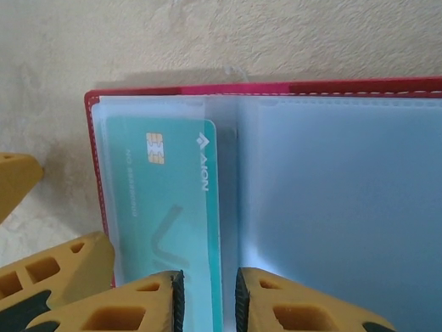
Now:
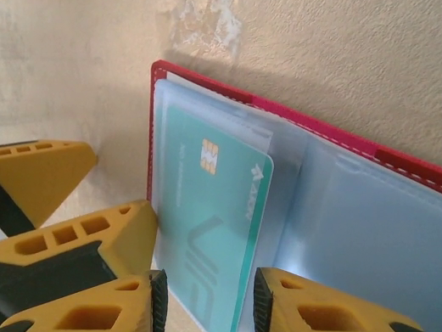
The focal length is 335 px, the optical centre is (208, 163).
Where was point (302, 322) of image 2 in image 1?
on the gripper
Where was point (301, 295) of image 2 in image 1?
on the gripper
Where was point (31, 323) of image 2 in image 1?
on the gripper
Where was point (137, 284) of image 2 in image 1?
on the gripper
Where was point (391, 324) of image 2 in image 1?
on the gripper
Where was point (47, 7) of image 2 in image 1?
out of view
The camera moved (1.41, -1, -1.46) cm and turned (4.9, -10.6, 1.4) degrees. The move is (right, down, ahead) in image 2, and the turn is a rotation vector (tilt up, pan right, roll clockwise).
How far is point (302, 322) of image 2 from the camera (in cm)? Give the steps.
In image 1: it moves with the camera, so can't triangulate
Depth by eye ≈ 6.3 cm
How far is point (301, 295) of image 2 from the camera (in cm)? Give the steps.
In image 1: it moves with the camera, so can't triangulate
Depth by eye ≈ 7.4 cm
